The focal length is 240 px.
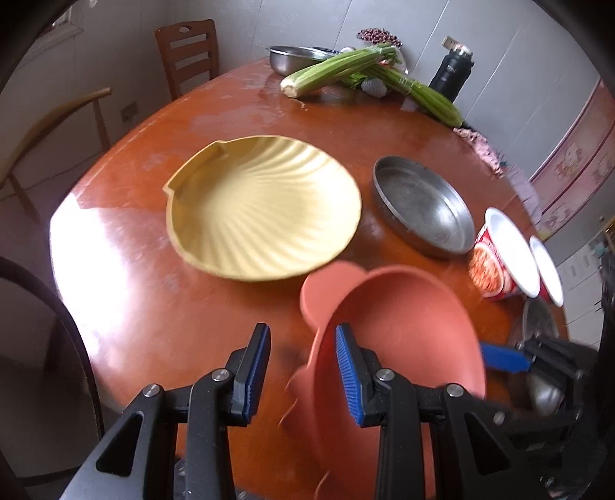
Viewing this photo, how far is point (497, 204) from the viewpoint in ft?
1.127

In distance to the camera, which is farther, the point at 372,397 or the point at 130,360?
the point at 130,360

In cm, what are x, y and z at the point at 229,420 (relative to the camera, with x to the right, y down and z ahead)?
(-2.6, 5.1, 6.5)

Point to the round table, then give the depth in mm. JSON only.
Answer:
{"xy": [154, 269], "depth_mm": 140}

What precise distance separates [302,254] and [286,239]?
1.7cm

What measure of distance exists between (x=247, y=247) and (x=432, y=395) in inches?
5.47

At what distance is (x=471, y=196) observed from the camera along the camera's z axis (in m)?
0.311

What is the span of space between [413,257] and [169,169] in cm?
24.7

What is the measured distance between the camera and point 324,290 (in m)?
0.127

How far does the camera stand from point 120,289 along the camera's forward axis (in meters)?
0.126

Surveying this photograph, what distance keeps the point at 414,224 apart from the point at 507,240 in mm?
140

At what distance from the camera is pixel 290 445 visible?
0.355 feet

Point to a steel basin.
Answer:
(296, 58)

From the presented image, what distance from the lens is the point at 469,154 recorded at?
44.2cm

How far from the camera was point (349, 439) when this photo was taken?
10.0 centimetres

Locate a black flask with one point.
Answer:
(452,77)

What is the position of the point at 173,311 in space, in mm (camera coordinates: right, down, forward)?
(-82, 27, 131)

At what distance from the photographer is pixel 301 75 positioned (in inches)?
11.70

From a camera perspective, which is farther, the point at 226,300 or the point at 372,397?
the point at 226,300

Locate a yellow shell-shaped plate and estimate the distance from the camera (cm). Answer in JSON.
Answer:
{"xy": [261, 208], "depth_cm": 17.8}

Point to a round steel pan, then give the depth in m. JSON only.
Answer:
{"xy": [423, 208], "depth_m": 0.240}
